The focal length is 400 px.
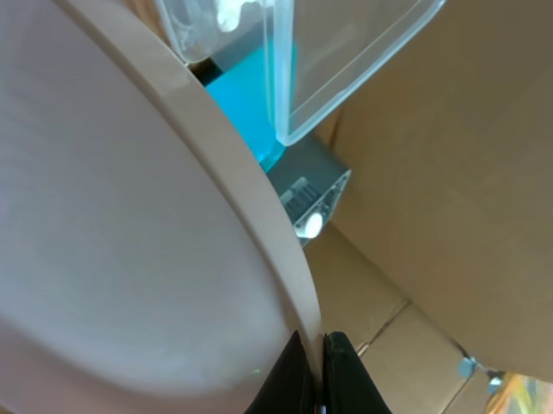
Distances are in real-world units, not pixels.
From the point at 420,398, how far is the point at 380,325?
0.862 ft

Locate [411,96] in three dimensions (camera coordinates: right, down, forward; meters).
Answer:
(0.205, -0.167, 0.587)

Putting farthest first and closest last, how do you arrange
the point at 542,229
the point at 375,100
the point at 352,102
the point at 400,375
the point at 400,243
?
the point at 400,375 → the point at 400,243 → the point at 352,102 → the point at 375,100 → the point at 542,229

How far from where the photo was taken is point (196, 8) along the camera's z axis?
0.254m

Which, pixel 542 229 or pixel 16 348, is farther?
pixel 542 229

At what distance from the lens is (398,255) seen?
3.569 ft

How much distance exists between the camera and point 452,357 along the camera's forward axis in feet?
4.197

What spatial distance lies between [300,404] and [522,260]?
2.374 feet

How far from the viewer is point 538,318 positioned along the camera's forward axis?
0.734 metres

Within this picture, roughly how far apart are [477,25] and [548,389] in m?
1.391

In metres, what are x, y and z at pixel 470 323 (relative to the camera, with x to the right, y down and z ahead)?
(0.519, 0.312, 1.018)

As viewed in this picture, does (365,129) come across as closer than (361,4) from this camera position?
No

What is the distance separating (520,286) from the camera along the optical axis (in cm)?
70.7

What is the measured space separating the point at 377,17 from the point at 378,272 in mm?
1110

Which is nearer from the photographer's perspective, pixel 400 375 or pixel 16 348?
pixel 16 348

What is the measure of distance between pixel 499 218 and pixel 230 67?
1.689ft

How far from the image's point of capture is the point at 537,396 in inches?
49.98

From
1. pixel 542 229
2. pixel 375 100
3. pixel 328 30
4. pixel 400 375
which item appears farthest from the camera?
pixel 400 375

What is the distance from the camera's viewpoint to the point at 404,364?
1.270m

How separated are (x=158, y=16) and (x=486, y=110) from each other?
41.9cm

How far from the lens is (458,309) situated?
40.05 inches

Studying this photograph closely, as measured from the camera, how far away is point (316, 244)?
52.79 inches

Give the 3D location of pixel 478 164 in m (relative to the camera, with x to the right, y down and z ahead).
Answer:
(0.305, -0.065, 0.574)
